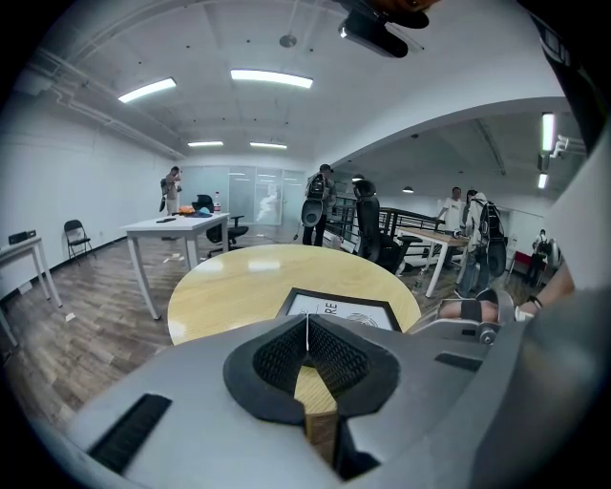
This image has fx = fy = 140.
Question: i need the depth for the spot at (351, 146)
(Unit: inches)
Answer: Close to 108 inches.

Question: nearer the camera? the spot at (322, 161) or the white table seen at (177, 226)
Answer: It's the white table seen at (177, 226).

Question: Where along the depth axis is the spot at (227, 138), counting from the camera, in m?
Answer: Roughly 4.47 metres from the viewpoint.

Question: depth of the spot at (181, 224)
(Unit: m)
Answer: It's about 0.71 metres away.

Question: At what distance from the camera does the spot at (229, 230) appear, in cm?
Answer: Looks like 207 centimetres.

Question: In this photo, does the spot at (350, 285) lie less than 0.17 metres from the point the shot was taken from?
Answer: No.

